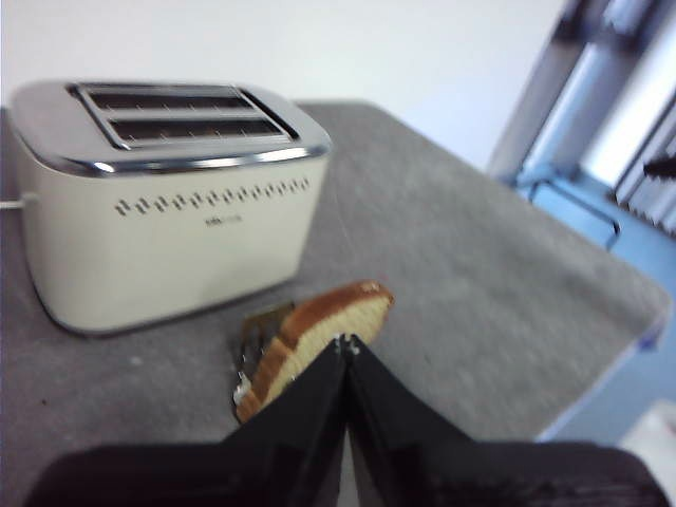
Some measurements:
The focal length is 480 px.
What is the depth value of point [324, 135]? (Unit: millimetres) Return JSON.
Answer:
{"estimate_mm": 470}
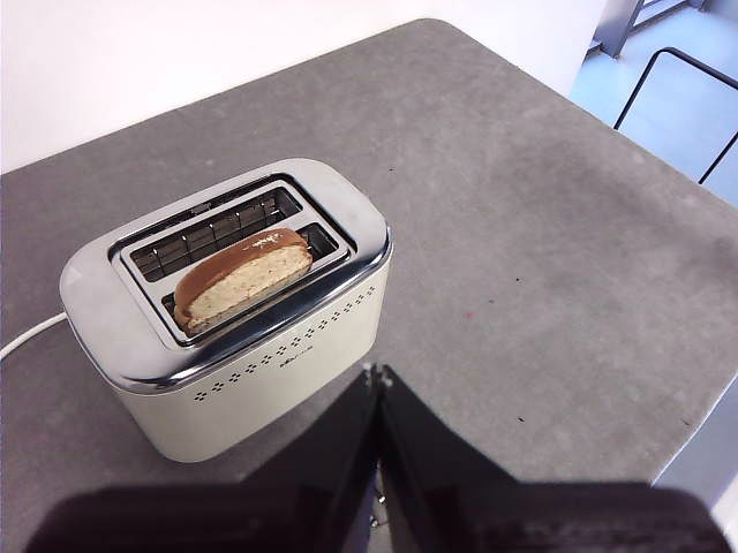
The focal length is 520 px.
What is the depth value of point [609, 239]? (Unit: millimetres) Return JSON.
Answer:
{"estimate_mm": 737}
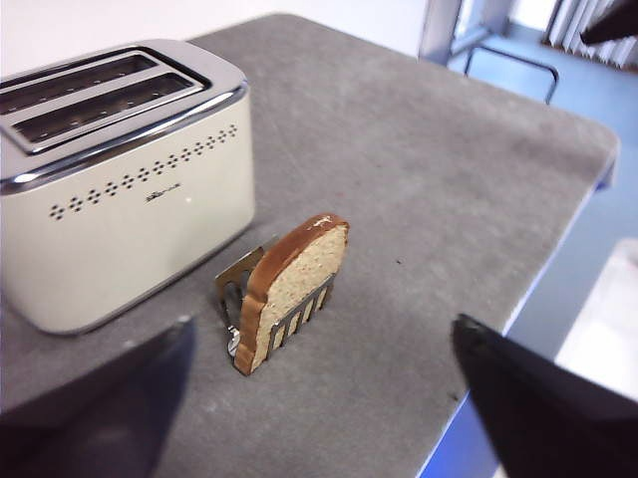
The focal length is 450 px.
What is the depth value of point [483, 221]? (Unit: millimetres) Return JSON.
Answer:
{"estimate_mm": 572}
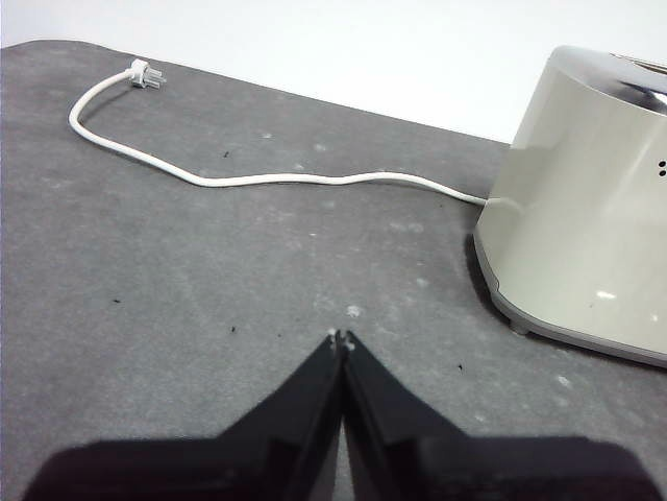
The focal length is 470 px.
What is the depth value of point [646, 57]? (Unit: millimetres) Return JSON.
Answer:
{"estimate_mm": 682}
